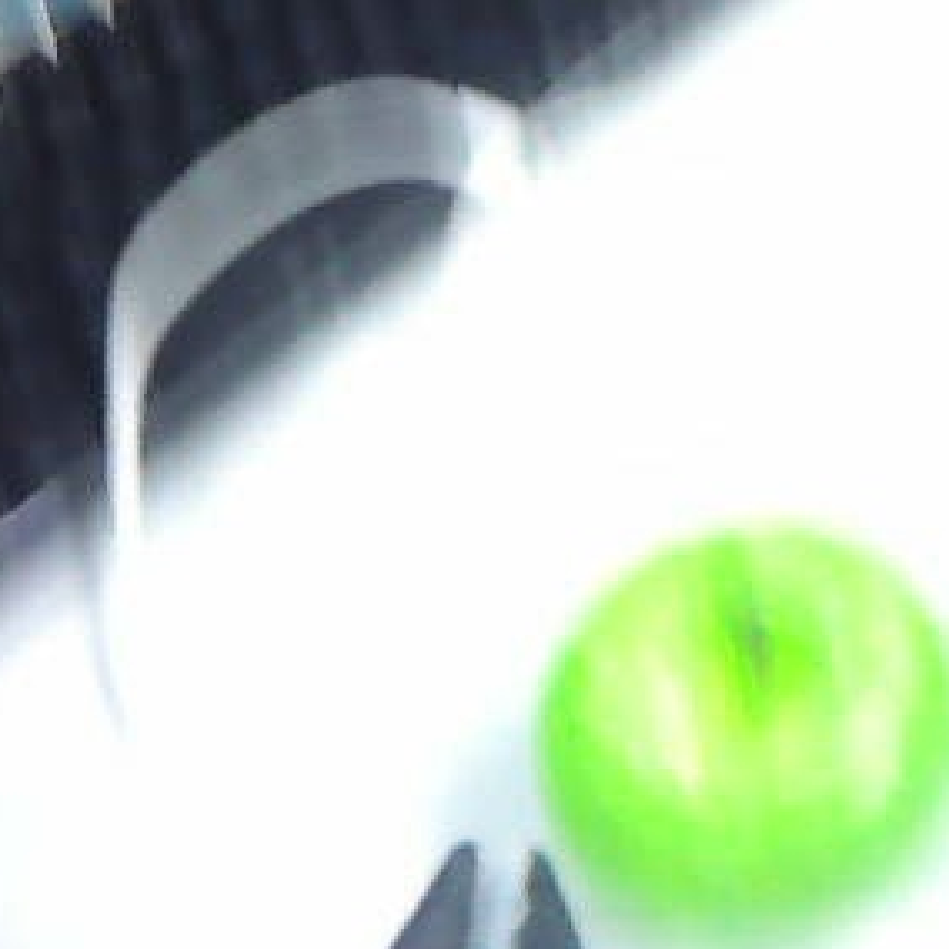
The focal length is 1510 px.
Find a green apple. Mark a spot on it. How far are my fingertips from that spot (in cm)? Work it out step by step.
Where the fingertips would meet: at (498, 872), depth ≈ 9.5 cm
Green apple: at (753, 730), depth ≈ 24.0 cm
Forward = object depth - fingertip depth = 24.0 - 9.5 = 14.5 cm
Right of the fingertips ≈ 2.6 cm
Down from the fingertips ≈ 3.6 cm
Total distance = √(forward² + right² + down²) = √(14.5² + 2.6² + 3.6²) = 15.2 cm
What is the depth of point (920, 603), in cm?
26.3
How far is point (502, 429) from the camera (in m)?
0.369
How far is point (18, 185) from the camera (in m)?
0.375
